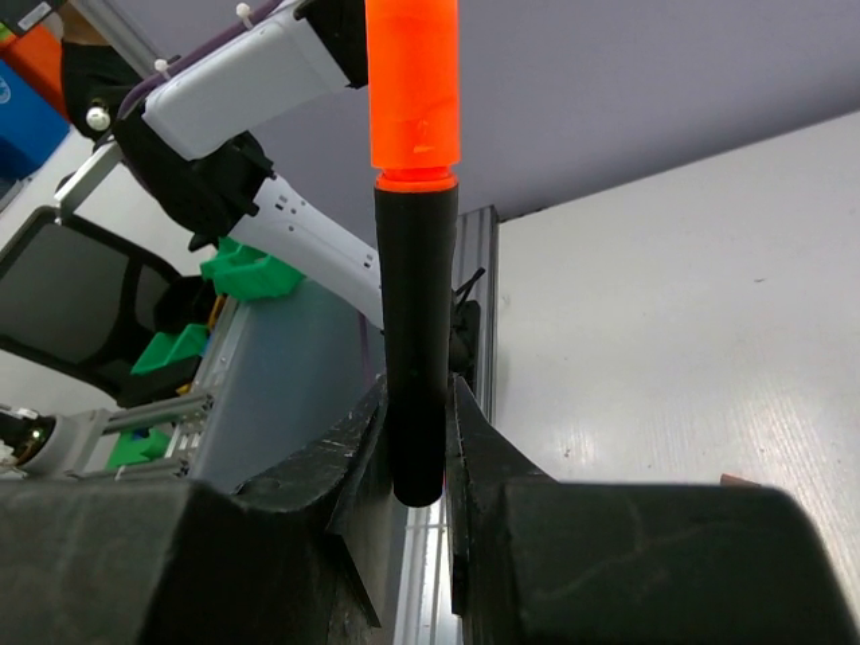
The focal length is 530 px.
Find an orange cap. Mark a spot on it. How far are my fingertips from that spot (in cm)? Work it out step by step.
Where the fingertips would meet: pixel (421, 385), depth: about 14.9 cm
Orange cap: pixel (410, 32), depth: about 8.6 cm
Ahead = object depth - fingertip depth = 8.6 - 14.9 = -6.3 cm
Right of the fingertips: about 0.0 cm
Down from the fingertips: about -6.6 cm
Total distance = sqrt(ahead^2 + right^2 + down^2) = sqrt((-6.3)^2 + 0.0^2 + (-6.6)^2) = 9.1 cm
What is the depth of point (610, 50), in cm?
64.9
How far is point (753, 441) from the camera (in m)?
0.48
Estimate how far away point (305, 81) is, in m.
0.35
